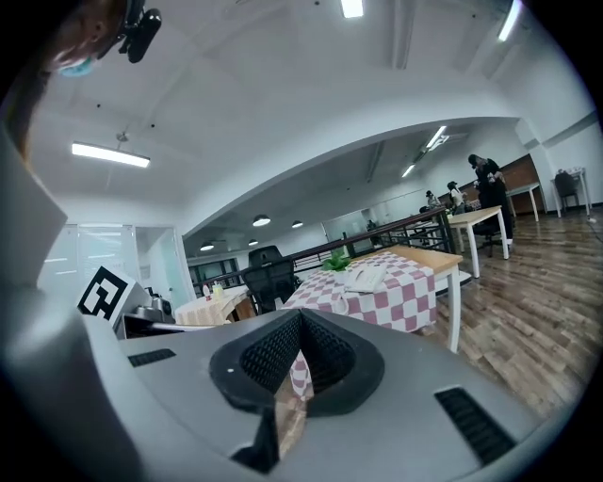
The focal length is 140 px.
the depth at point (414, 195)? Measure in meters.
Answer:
Around 5.019 meters.
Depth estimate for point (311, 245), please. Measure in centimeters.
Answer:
Around 628.2 centimeters.
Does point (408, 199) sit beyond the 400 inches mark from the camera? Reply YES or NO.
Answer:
NO.
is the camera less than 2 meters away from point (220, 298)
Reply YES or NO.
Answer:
YES.
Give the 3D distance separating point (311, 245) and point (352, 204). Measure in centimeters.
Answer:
Around 253.4 centimeters.
